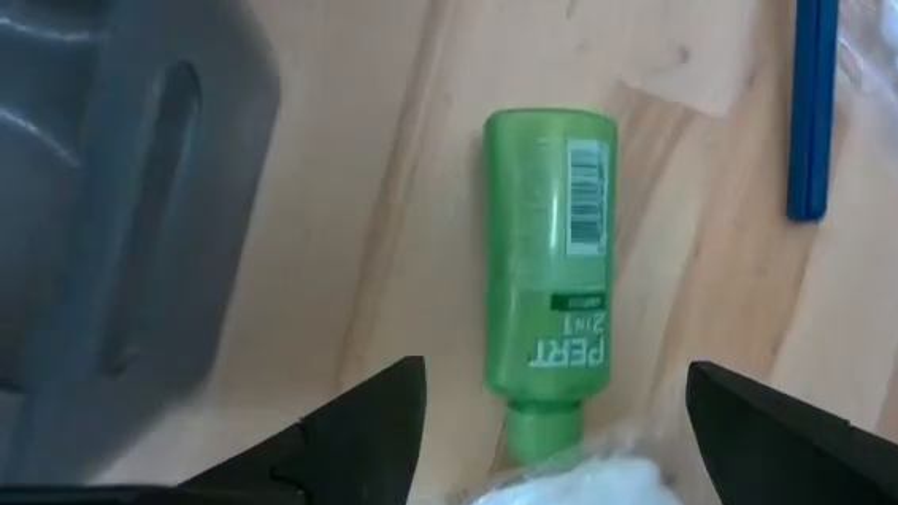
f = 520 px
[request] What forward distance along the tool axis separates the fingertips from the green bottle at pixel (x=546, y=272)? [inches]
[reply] 1.4 inches or so.
